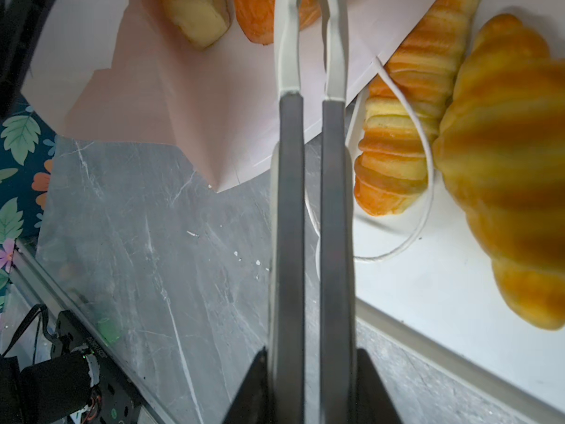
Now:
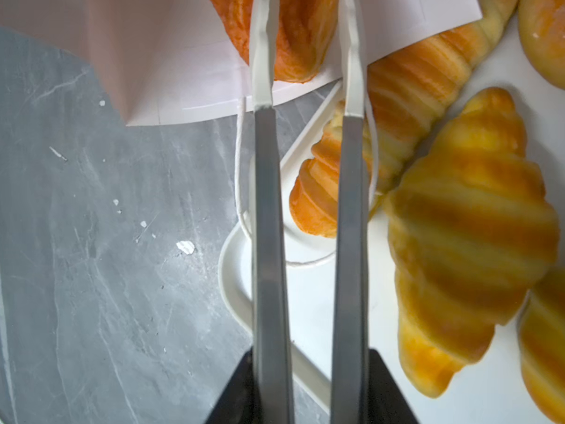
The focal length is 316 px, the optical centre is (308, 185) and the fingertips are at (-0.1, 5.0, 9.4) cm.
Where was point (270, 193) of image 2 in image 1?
[290, 163]
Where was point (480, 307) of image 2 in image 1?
[549, 208]
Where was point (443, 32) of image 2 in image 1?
[435, 1]
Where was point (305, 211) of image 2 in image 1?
[367, 197]
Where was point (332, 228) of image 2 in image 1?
[395, 201]
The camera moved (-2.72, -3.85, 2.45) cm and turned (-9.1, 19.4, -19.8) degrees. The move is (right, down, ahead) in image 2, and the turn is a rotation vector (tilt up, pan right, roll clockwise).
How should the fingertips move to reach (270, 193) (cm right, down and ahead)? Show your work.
In image 1: (290, 163)
Lens distortion: small
Corrected for the turn = (290, 163) rotated by (9.1, -19.4, 19.8) degrees = (195, 83)
Parallax in y = 83 - 193 = -110 px
Pixels from centre = 83 - 185 = -102 px
Depth = (focal length * move down - pixels from centre * move ahead) / parallax = (316 * (-3.85) - (-102) * 2.45) / (-110) = (-1216.6 - (-249.9)) / (-110) = -966.7 / (-110) = 8.8 cm
Right of the camera = (x - centre x) * depth / focal length = (270 - 308) * 8.8 / 316 = -1.1 cm
Down from the camera = (y - centre y) * depth / focal length = (193 - 185) * 8.8 / 316 = 0.2 cm
Offset = (right, down, depth) - fingertips = (-1.1, 0.2, 8.8) - (-0.1, 5.0, 9.4) = (-1.0, -4.8, -0.6) cm
If I closed now, would that point be between the fingertips? no
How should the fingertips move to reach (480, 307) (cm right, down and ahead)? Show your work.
In image 1: (549, 208)
Lens distortion: small
Corrected for the turn = (549, 208) rotated by (9.1, -19.4, 19.8) degrees = (400, 209)
Parallax in y = 209 - 307 = -98 px
Pixels from centre = 209 - 185 = 24 px
Depth = (focal length * move down - pixels from centre * move ahead) / parallax = (316 * (-3.85) - 24 * 2.45) / (-98) = (-1216.6 - 58.8) / (-98) = -1275.4 / (-98) = 13.0 cm
Right of the camera: about 7.0 cm
Down from the camera: about 4.7 cm
Offset = (right, down, depth) - fingertips = (7.0, 4.7, 13.0) - (-0.1, 5.0, 9.4) = (7.1, -0.3, 3.6) cm
If I closed now, would that point be between the fingertips? no
